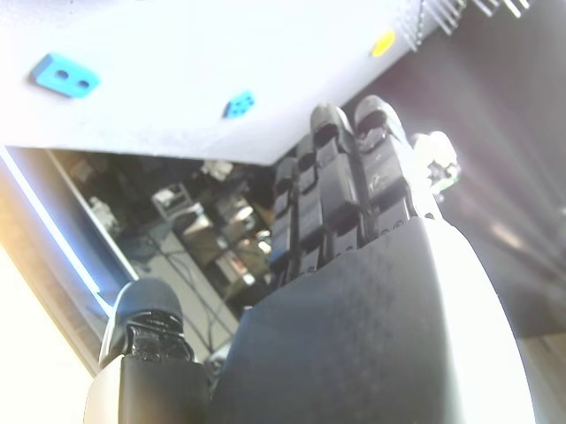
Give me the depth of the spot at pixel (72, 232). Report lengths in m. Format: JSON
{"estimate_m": 0.471}

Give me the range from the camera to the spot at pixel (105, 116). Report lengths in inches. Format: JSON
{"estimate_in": 11.7}

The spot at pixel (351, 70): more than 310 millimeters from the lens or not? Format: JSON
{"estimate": true}

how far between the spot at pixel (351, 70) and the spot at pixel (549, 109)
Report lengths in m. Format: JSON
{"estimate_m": 0.515}

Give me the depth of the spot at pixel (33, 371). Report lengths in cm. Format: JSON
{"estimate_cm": 34.7}

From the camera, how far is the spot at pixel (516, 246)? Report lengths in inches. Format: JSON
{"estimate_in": 33.2}

